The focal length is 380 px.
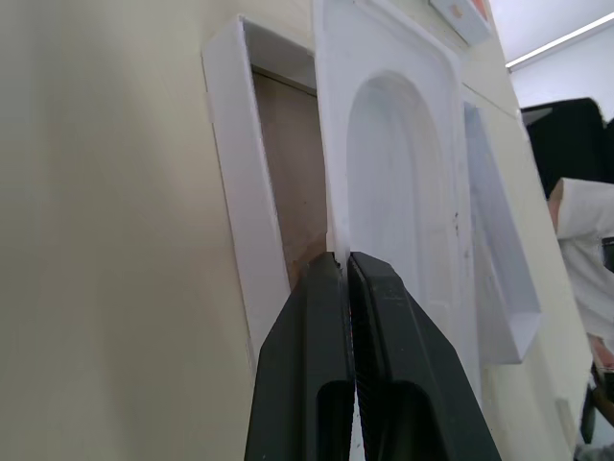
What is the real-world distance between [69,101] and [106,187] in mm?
24

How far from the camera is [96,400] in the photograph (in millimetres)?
88

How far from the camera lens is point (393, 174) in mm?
155

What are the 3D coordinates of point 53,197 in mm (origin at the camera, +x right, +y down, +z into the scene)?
(-60, -8, 90)

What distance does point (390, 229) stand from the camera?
6.02 inches

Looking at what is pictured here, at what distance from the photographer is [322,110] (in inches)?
3.90

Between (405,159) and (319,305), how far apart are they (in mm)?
105

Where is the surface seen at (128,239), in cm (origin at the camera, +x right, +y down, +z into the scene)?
(-4.8, 0.2, 10.1)

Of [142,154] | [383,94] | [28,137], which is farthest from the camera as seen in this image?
[383,94]

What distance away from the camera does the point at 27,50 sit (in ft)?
0.300

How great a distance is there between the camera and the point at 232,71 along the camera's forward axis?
0.125m

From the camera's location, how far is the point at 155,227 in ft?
0.353

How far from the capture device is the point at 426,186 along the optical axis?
0.162 m

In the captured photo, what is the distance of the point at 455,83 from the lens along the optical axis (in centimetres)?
18.6

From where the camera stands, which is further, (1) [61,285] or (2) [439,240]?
(2) [439,240]

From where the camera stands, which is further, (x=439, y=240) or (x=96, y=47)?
(x=439, y=240)

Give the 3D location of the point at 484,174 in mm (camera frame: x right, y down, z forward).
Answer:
(148, -48, 315)

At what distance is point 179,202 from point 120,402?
5.6 centimetres

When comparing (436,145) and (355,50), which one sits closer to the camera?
(355,50)

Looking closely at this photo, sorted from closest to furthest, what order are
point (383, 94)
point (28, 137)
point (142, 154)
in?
point (28, 137)
point (142, 154)
point (383, 94)

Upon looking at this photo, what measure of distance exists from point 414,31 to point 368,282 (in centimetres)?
12.3

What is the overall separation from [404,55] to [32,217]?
0.437 feet

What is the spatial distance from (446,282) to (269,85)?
0.370 feet
